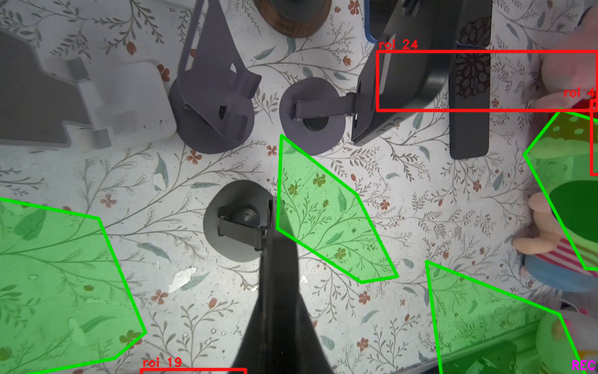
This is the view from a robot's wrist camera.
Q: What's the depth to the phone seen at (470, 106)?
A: 0.309 m
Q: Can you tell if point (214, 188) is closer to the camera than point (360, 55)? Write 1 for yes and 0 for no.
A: 1
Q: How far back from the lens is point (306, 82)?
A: 0.244 m
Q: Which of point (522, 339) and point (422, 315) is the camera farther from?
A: Point (522, 339)
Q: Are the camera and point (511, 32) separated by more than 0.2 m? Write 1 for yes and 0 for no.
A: 1
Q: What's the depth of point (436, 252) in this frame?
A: 0.320 m
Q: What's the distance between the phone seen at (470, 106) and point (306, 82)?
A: 0.259 m
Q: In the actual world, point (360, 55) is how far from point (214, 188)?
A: 0.233 m
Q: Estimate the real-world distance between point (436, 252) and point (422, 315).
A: 0.092 m
